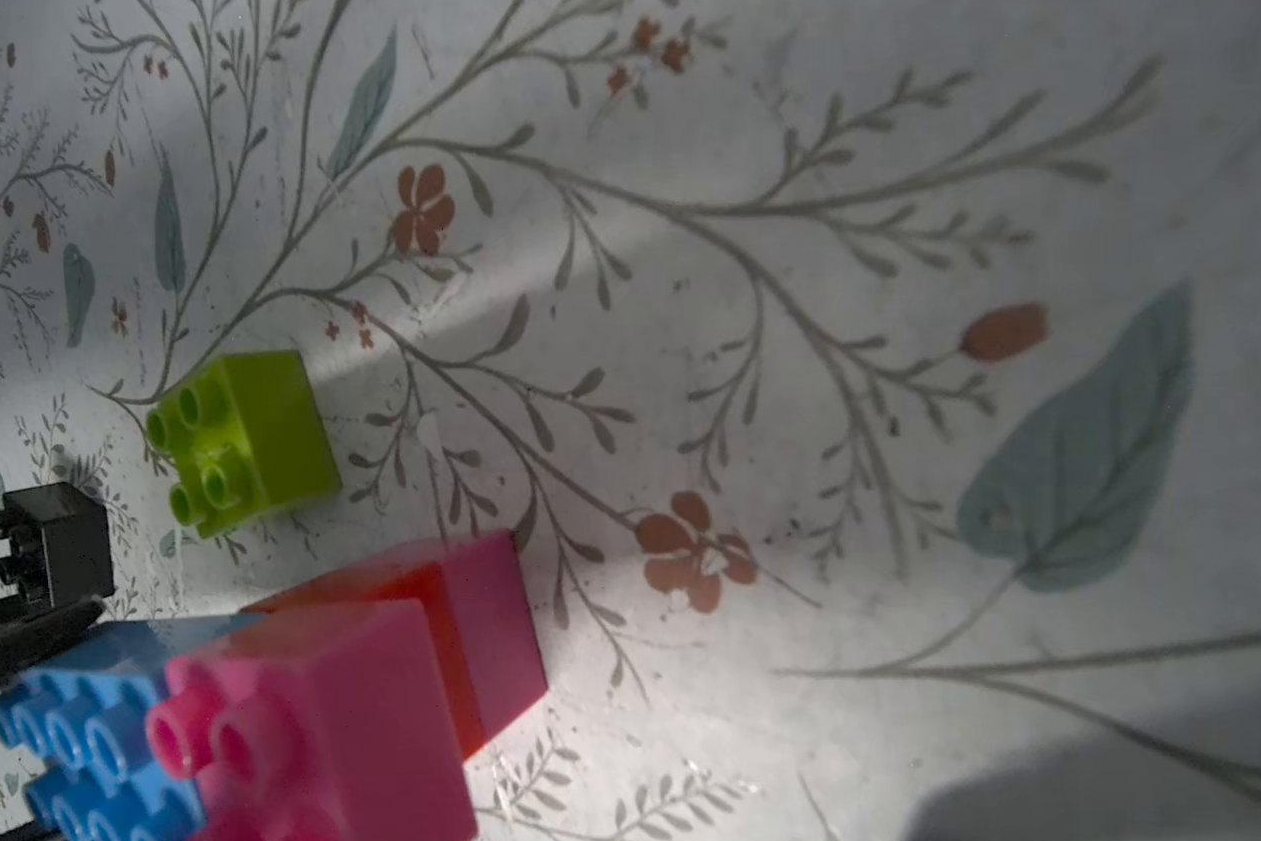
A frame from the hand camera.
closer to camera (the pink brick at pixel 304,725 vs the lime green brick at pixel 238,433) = The pink brick
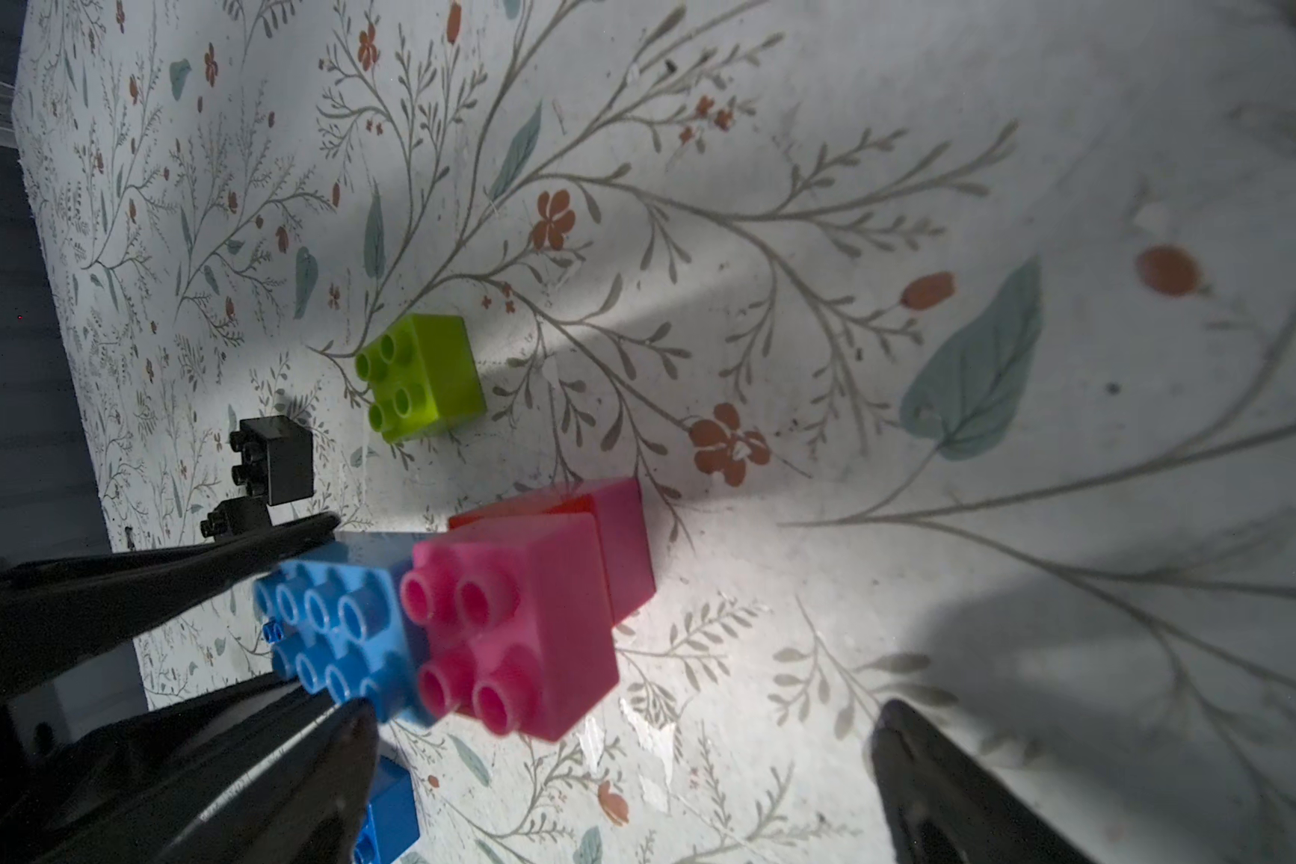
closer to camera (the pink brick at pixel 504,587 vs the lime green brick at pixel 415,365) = The pink brick
